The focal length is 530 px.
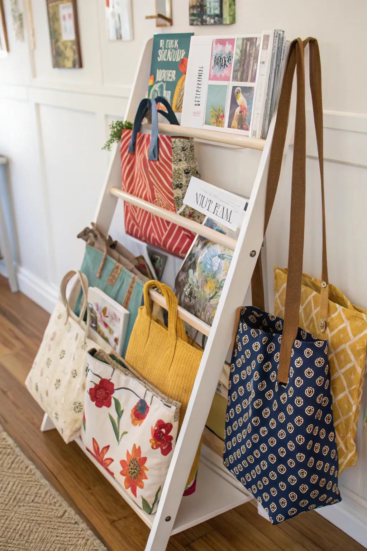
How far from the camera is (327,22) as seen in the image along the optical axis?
1.17 meters

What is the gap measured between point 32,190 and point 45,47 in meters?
0.70

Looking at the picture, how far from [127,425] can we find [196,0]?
1.14 m

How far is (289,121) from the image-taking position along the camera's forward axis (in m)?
1.20

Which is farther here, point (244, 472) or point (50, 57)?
point (50, 57)

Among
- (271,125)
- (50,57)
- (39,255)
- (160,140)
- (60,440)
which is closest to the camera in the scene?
(271,125)

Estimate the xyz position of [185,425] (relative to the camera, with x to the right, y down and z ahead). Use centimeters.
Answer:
(1, 35, 125)

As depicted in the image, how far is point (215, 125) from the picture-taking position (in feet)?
4.36

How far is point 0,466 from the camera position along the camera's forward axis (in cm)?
170

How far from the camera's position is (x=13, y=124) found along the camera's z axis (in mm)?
2654

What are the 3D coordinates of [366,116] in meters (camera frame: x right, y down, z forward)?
(0.39, -0.34, 1.13)

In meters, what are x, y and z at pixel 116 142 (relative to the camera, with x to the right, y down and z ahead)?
(-0.20, -0.40, 1.62)

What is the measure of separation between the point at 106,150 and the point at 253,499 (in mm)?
1307

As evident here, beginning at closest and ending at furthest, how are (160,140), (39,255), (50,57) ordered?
(160,140), (50,57), (39,255)

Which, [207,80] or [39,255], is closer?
[207,80]

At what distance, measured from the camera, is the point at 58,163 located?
7.73 feet

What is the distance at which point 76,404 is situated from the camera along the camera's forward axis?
1583 millimetres

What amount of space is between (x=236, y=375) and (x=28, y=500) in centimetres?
78

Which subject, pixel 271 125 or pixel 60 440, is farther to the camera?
pixel 60 440

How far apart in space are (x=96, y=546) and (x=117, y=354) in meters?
0.50

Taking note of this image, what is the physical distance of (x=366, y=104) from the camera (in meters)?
1.13

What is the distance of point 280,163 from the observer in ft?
3.74

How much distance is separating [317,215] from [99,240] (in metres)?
0.71
